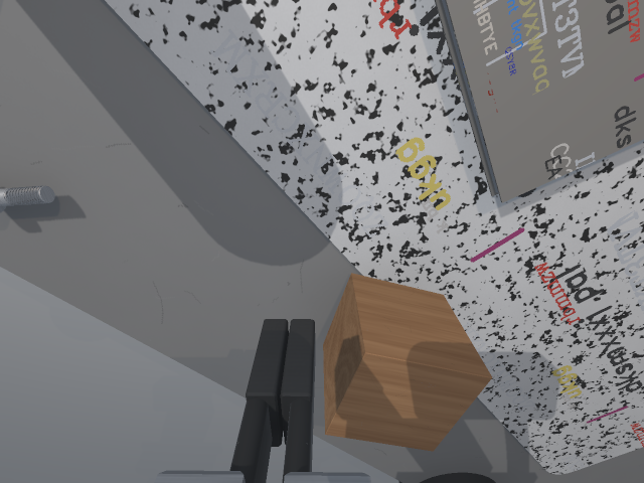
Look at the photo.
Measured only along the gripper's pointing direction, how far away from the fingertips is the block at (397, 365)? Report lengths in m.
Approximately 0.012 m.

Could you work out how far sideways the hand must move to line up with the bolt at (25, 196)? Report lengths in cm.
12.0 cm to the left, more or less.

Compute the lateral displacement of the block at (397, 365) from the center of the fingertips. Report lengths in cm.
It's 4.0 cm to the right.

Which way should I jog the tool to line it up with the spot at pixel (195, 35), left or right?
Left.

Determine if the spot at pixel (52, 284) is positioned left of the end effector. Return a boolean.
True

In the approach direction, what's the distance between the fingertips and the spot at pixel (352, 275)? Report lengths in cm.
Around 6.4 cm to go.

